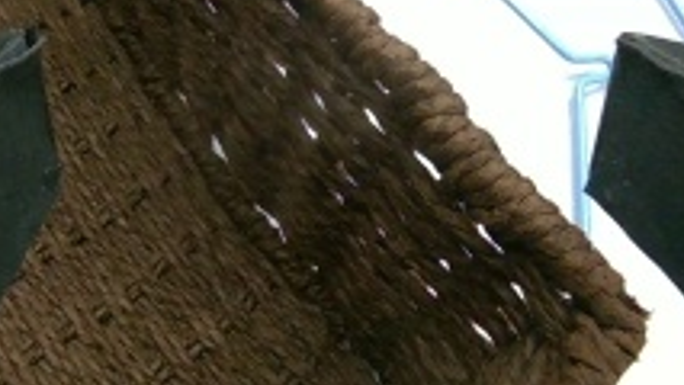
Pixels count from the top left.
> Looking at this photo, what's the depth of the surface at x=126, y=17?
23.4 centimetres
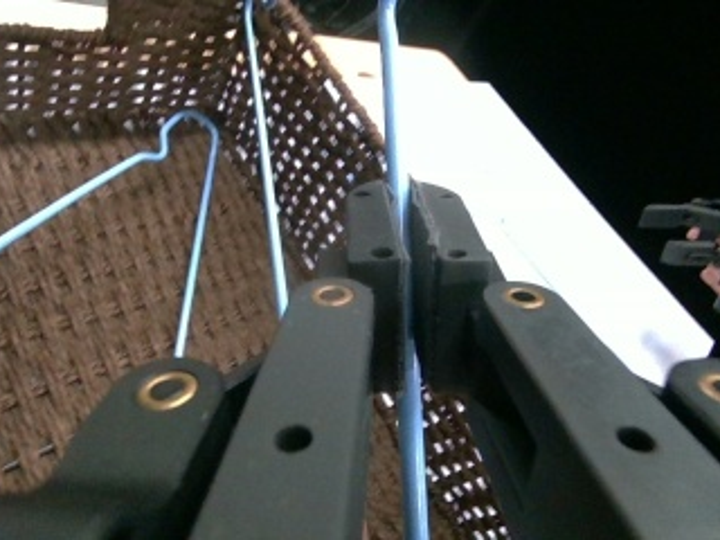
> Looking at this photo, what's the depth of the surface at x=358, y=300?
7.8 centimetres
